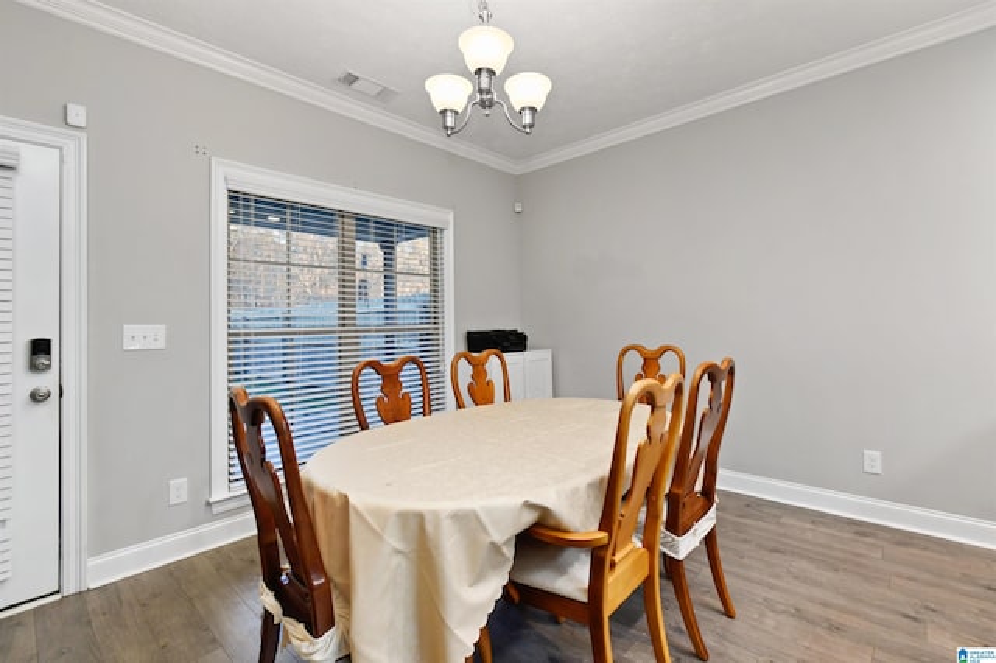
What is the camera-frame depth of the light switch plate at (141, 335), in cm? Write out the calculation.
Opposite edges: (122, 337), (166, 337)
True size across the line of sight ≈ 22.7 cm
Apparent size = 166 - 122 = 44 px
Focal length ≈ 470 px
Depth = focal length × true size / apparent size = 470 × 22.7 / 44 = 242.5 cm
